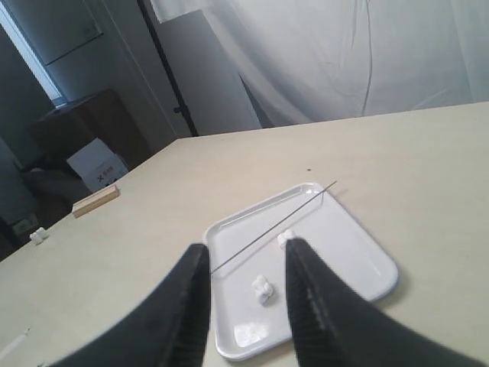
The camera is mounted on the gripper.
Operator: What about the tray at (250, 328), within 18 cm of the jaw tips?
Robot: no
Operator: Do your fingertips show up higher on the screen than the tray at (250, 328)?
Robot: yes
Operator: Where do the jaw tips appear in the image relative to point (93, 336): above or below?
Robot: above
